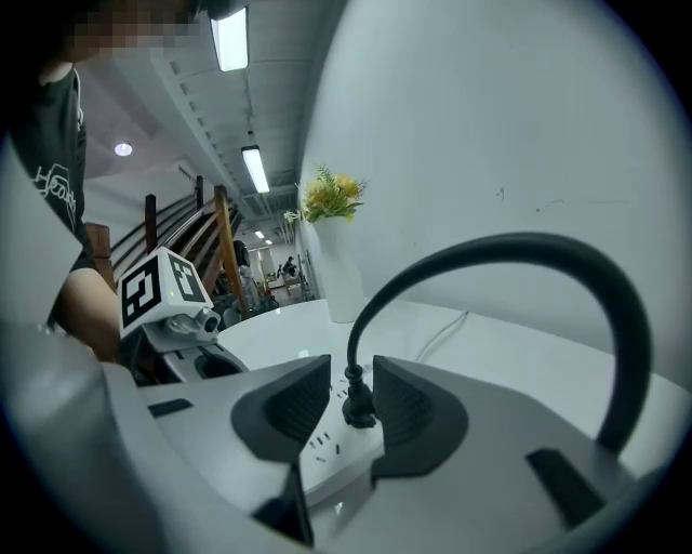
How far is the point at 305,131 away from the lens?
1.39m

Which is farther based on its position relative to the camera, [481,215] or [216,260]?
[216,260]

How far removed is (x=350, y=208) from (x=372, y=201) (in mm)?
305

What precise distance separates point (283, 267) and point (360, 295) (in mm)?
3451

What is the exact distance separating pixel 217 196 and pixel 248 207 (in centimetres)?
116.4

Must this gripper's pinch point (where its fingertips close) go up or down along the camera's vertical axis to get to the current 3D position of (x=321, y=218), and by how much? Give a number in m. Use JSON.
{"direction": "up", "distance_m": 0.172}

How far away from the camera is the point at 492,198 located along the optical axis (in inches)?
8.32

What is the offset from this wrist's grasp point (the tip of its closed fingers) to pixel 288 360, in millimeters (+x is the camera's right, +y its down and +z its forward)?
(-97, 94, 151)

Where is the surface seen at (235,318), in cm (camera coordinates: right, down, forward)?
(-138.7, 51.6, 174.9)

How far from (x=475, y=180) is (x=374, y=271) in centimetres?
49.7

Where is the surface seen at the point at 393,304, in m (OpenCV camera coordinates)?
(0.120, 0.074, 0.422)

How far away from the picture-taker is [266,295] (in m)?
3.46

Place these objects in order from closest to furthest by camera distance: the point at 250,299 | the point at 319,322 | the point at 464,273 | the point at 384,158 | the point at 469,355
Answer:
1. the point at 469,355
2. the point at 464,273
3. the point at 319,322
4. the point at 384,158
5. the point at 250,299

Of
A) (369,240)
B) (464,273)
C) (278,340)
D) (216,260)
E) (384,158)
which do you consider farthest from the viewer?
(216,260)

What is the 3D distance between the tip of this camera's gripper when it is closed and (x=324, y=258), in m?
0.27

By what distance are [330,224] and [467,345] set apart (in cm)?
32.5

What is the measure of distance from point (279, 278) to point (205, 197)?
3098 mm

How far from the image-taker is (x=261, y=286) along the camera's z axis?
3.46m

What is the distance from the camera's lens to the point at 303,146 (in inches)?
64.04

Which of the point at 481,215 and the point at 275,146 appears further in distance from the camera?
the point at 275,146

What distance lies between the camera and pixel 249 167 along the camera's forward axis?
65.53 inches

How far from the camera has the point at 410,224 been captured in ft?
1.42

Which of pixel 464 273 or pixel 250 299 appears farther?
pixel 250 299

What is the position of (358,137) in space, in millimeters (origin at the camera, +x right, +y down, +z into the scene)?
(44, -574, 555)

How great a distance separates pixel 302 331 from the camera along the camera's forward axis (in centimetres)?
36.9

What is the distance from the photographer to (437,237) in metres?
0.35

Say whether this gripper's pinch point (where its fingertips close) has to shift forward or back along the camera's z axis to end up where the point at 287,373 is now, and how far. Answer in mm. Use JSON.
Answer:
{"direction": "back", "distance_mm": 39}
